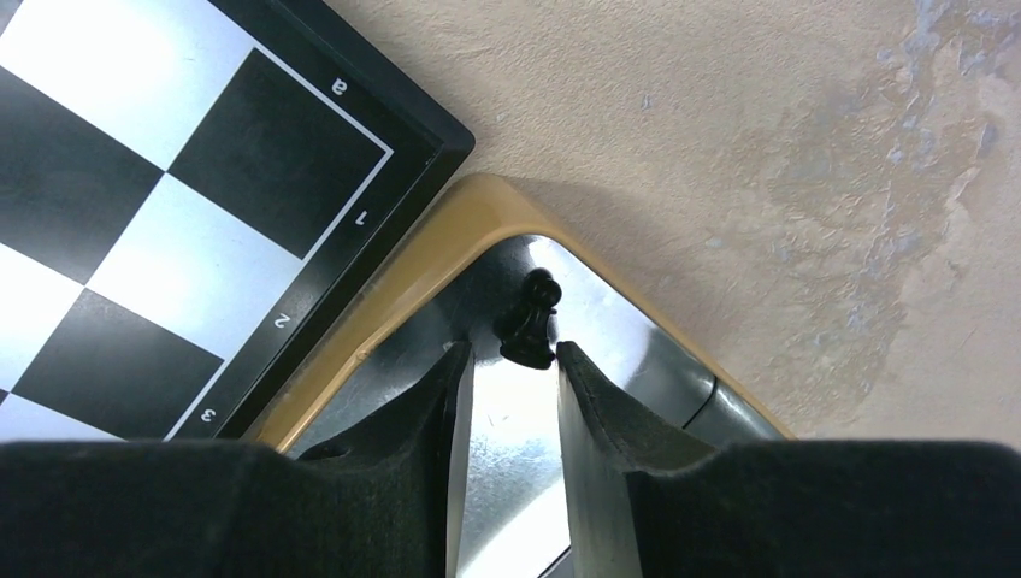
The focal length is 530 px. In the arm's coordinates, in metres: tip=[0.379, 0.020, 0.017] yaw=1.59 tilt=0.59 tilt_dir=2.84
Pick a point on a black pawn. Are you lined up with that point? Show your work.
Black pawn: pixel (523, 325)
Where the gripper would land: (513, 349)
Gap right in the image ≈ 0.003 m
Gap up in the image ≈ 0.007 m
Image right, in the arm's axes = (cos(yaw), sin(yaw)) = (cos(1.59), sin(1.59)) = (-0.019, 1.000)
Image up, in the arm's axes = (-sin(yaw), cos(yaw)) = (-1.000, -0.019)
Move = gap right × image right + gap up × image up = 0.003 × (-0.019, 1.000) + 0.007 × (-1.000, -0.019) = (-0.007, 0.003) m
New position = tip + move = (0.379, 0.020) + (-0.007, 0.003) = (0.372, 0.023) m
Distance to move = √((-0.007)² + 0.003²) = 0.008 m
Lined up (within 0.02 m)? 0.008 < 0.02, so yes
